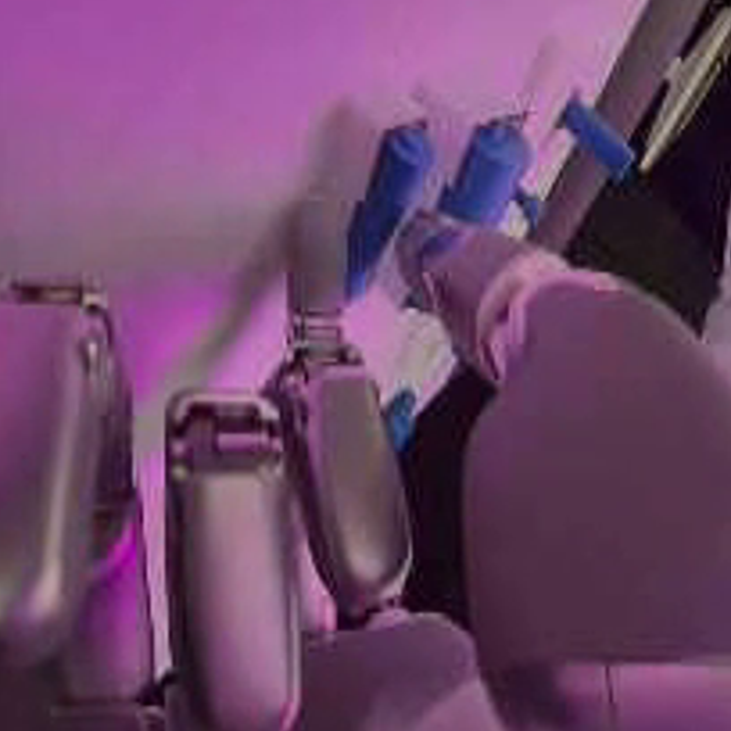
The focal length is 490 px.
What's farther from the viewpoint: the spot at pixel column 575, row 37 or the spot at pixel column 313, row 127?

The spot at pixel column 575, row 37

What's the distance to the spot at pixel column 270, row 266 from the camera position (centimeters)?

About 13.2 cm

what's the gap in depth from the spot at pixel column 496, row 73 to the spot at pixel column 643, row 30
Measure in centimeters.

About 14.2 cm

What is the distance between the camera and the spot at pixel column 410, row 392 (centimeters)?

About 37.2 cm

